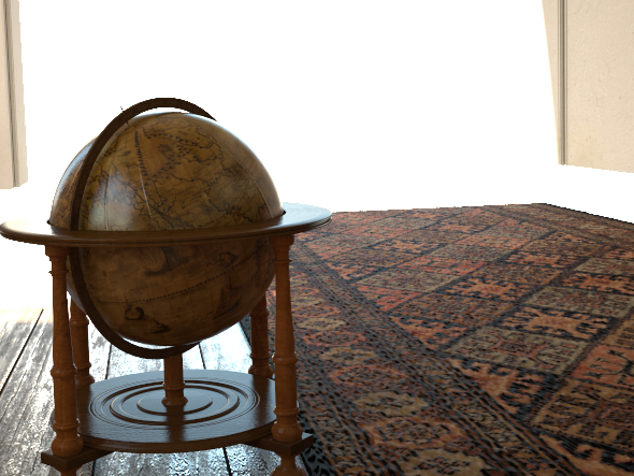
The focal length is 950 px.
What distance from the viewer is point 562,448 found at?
3.86 meters

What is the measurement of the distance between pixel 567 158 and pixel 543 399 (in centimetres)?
1627

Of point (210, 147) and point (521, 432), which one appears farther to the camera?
point (521, 432)

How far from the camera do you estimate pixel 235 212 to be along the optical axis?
11.0ft

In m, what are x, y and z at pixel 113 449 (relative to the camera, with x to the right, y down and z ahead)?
(-0.71, 0.74, 3.33)

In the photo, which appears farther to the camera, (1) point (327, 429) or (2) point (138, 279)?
(1) point (327, 429)

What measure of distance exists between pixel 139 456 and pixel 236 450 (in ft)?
1.30

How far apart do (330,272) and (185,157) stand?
4.64 meters

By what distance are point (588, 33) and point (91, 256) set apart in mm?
17137

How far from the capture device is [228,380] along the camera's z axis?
4.06m

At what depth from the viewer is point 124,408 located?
3.72m

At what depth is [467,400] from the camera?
4.48 meters

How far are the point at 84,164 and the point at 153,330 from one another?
65 centimetres

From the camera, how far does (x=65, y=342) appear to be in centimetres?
326

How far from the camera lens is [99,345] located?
5678 millimetres

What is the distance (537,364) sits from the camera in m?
5.05

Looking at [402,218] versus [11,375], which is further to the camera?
[402,218]

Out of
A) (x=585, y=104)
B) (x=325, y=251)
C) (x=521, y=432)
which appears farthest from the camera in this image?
(x=585, y=104)

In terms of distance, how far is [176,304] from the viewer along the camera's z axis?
3.33 m

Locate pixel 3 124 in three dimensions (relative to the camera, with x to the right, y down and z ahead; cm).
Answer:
(-597, -216, 1766)

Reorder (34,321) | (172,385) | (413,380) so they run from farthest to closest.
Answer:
(34,321) > (413,380) > (172,385)

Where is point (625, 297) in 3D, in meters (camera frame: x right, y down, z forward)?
(2.08, 0.39, 6.70)

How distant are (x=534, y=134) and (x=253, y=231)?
1904 cm
